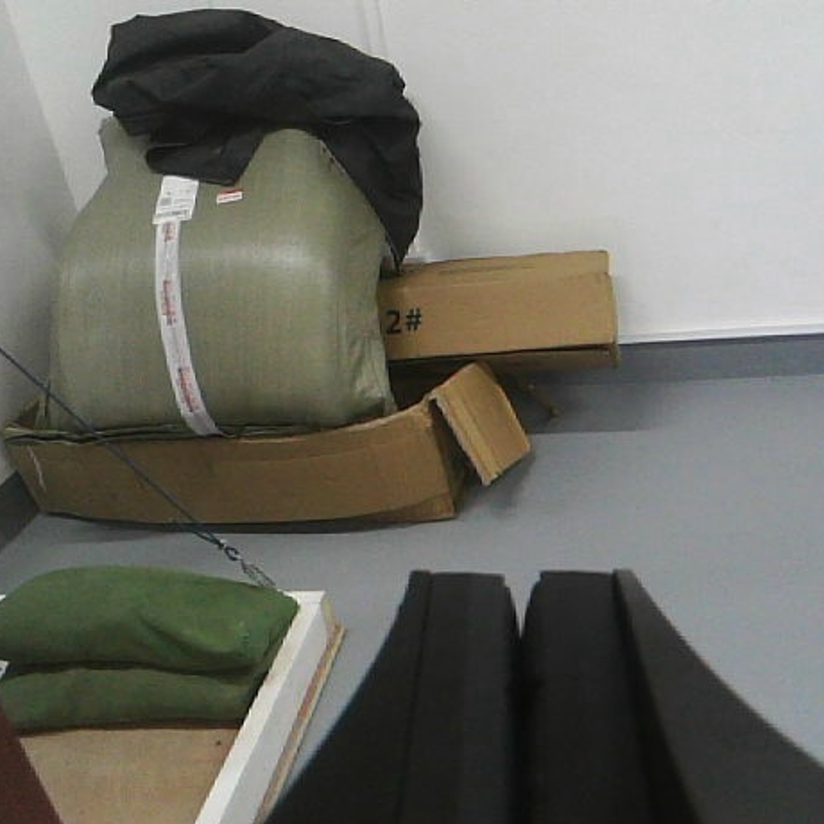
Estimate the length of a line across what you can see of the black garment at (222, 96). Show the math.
Actual size ~ 61.8 cm
Endpoints: (108, 54), (420, 170)
Size in the image = sqrt((420 - 108)**2 + (170 - 54)**2) = 333 px
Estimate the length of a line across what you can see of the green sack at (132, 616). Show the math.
Actual size ~ 14.3 cm
Endpoints: (130, 661), (135, 568)
Size in the image = sqrt((135 - 130)**2 + (661 - 568)**2) = 93 px
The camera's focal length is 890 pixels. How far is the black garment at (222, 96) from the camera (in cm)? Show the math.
Depth = focal length * actual size / size in the image = 890 * 61.8 / 333 = 165.2 cm
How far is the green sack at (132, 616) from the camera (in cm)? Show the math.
Depth = focal length * actual size / size in the image = 890 * 14.3 / 93 = 136.8 cm
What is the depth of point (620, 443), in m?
1.923
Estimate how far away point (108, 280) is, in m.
1.585
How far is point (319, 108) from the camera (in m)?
1.674
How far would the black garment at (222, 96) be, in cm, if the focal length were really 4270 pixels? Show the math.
Depth = focal length * actual size / size in the image = 4270 * 61.8 / 333 = 792.5 cm
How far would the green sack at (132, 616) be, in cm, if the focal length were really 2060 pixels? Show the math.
Depth = focal length * actual size / size in the image = 2060 * 14.3 / 93 = 316.8 cm
